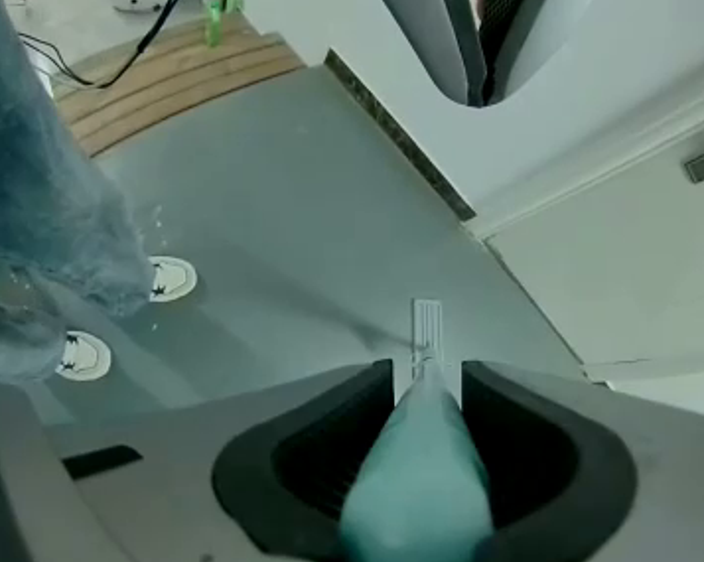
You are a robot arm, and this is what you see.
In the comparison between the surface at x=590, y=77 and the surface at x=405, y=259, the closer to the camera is the surface at x=590, y=77.
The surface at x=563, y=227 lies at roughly 38.4 inches from the camera.
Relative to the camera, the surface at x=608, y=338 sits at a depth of 45.7 inches.
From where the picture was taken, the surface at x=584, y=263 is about 39.6 inches away.
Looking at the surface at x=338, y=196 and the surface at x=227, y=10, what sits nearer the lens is the surface at x=338, y=196.
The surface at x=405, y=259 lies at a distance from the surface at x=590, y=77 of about 36.5 inches.
